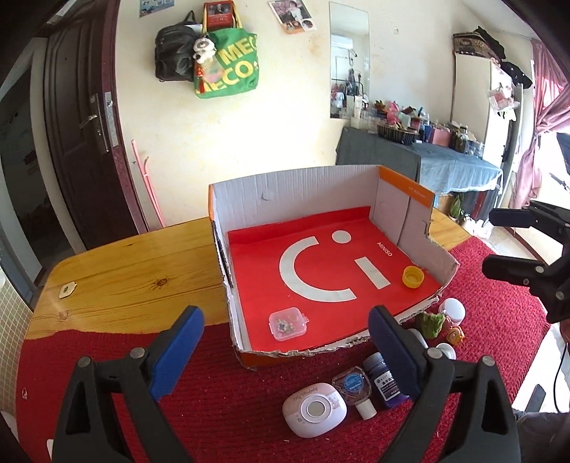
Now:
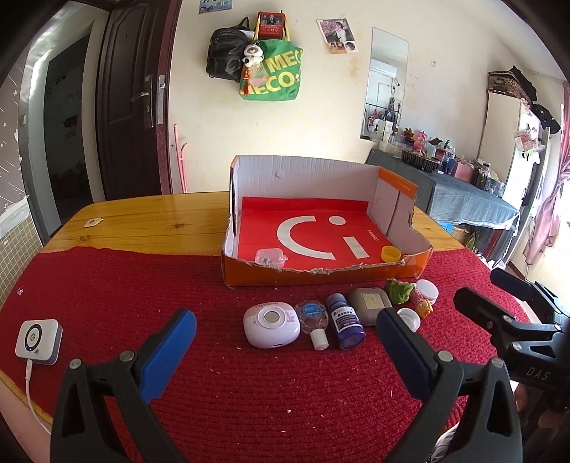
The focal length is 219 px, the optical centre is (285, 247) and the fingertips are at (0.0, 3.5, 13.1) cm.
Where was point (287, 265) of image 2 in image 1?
[311, 331]
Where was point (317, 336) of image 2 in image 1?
[364, 409]
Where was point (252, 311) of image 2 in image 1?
[291, 405]
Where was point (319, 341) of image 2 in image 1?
[366, 412]
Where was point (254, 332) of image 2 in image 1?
[301, 428]
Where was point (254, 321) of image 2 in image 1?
[299, 418]
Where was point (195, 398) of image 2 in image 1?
out of view
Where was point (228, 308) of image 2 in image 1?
[258, 397]
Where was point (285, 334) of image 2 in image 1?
[334, 421]
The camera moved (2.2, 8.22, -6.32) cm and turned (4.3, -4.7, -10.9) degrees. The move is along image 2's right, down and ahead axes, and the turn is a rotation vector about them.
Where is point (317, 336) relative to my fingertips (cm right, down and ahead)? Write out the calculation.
Same point in image 1: (364, 409)
Lens distortion: too large to triangulate
Depth ≈ 19.3 cm
Right of the camera ≈ 3.0 cm
Down from the camera ≈ 8.5 cm
Offset = (right, down, depth) - fingertips = (3.0, 8.5, 19.3) - (0.0, 3.5, 13.1) = (3.0, 5.0, 6.2) cm
Between the fingers? no
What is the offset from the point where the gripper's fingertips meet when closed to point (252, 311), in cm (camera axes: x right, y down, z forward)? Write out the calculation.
Same point in image 1: (291, 405)
Lens distortion: too large to triangulate
Depth ≈ 20.0 cm
Right of the camera ≈ -3.2 cm
Down from the camera ≈ 6.1 cm
Offset = (right, down, depth) - fingertips = (-3.2, 6.1, 20.0) - (0.0, 3.5, 13.1) = (-3.2, 2.6, 6.9) cm
Between the fingers? no
